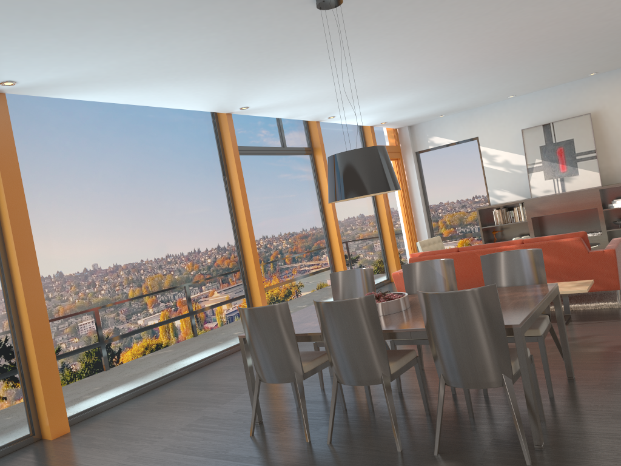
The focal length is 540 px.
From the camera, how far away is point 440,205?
11662 mm

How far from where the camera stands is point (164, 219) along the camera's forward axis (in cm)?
642

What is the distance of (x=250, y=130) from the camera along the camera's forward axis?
7962mm

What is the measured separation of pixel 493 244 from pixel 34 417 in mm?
5101

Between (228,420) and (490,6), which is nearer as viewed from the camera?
(228,420)

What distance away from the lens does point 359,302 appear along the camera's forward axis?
337 cm

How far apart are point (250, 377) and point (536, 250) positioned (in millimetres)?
2421

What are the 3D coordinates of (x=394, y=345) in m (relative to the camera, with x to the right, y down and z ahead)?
(0.68, 0.95, 4.34)

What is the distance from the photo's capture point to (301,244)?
860cm

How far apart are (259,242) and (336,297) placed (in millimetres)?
2826

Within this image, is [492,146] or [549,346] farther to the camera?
[492,146]

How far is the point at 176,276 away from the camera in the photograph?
6.44 m

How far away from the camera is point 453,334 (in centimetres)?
302

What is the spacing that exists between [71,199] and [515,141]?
8.36 meters

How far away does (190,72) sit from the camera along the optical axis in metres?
5.29

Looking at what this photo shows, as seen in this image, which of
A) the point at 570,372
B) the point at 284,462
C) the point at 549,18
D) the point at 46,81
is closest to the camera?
the point at 284,462

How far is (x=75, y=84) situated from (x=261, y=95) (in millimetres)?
2325

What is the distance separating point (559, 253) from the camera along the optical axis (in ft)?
19.2

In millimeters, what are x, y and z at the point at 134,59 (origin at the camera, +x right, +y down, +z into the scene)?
(-1517, -1461, 4647)

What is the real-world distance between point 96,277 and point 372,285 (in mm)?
2856

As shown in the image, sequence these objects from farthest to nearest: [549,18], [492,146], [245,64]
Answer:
[492,146] → [549,18] → [245,64]

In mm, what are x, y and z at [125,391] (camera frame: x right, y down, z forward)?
(-1946, 1715, 5669)

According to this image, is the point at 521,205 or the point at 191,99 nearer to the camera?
the point at 191,99
